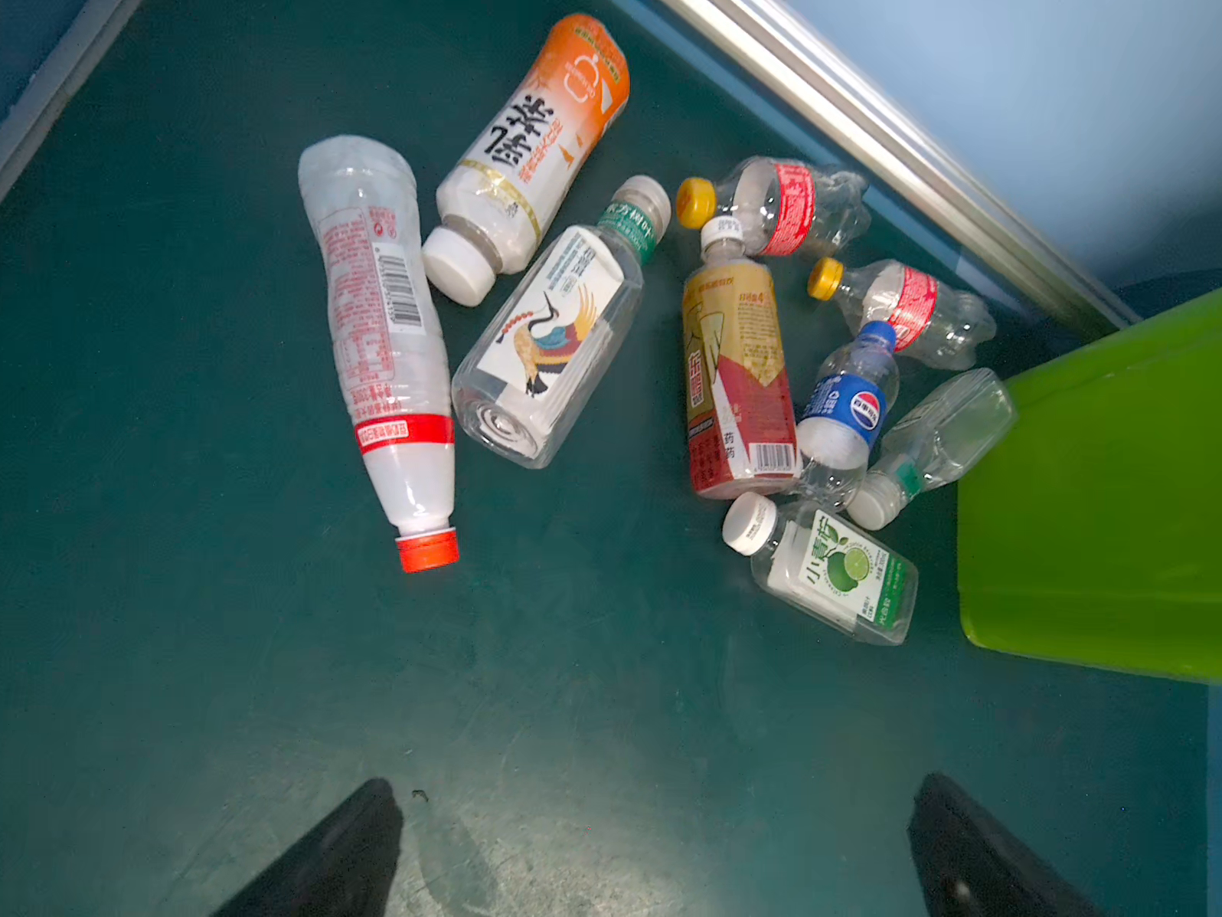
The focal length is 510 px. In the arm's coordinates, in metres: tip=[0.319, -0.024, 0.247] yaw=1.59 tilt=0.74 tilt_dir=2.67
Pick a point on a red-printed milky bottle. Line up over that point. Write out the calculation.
Red-printed milky bottle: pixel (355, 178)
Going straight down, the gripper lands at: (492, 648)
Error right in the picture: about -0.084 m
Error up in the picture: about 0.221 m
Picture right, in the arm's axes = (cos(yaw), sin(yaw)) = (cos(1.59), sin(1.59)) = (-0.019, 1.000)
Picture up, in the arm's axes = (-sin(yaw), cos(yaw)) = (-1.000, -0.019)
Move = error right * picture right + error up * picture up = -0.084 * (-0.019, 1.000) + 0.221 * (-1.000, -0.019) = (-0.219, -0.088) m
Goal = tip + move = (0.319, -0.024) + (-0.219, -0.088) = (0.100, -0.112) m
Distance to move = sqrt((-0.219)^2 + (-0.088)^2) = 0.236 m
Lined up to begin with (within 0.02 m)? 0.236 >= 0.02, so no
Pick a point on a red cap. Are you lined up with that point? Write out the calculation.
Red cap: pixel (427, 551)
Going straight down, the gripper lands at: (492, 648)
Error right in the picture: about -0.039 m
Error up in the picture: about 0.051 m
Picture right, in the arm's axes = (cos(yaw), sin(yaw)) = (cos(1.59), sin(1.59)) = (-0.019, 1.000)
Picture up, in the arm's axes = (-sin(yaw), cos(yaw)) = (-1.000, -0.019)
Move = error right * picture right + error up * picture up = -0.039 * (-0.019, 1.000) + 0.051 * (-1.000, -0.019) = (-0.050, -0.040) m
Goal = tip + move = (0.319, -0.024) + (-0.050, -0.040) = (0.269, -0.064) m
Distance to move = sqrt((-0.050)^2 + (-0.040)^2) = 0.064 m
Lined up (within 0.02 m)? 0.064 >= 0.02, so no
